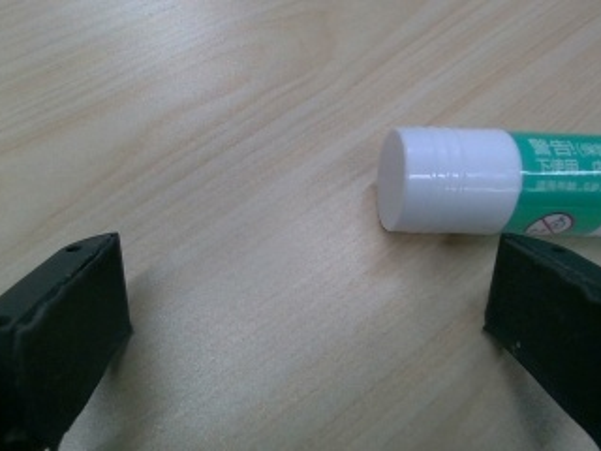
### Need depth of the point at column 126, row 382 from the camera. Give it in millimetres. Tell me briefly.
About 94 millimeters from the camera.

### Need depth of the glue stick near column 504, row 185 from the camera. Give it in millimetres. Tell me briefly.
About 98 millimeters from the camera.

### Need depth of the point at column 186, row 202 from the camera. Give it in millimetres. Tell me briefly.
About 118 millimeters from the camera.

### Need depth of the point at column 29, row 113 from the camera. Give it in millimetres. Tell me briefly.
About 129 millimeters from the camera.

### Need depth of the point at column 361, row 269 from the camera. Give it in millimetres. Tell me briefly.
About 112 millimeters from the camera.

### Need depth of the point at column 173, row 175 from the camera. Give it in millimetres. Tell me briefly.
About 122 millimeters from the camera.

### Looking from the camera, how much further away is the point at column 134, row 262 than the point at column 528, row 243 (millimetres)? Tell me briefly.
Just about 24 millimeters.

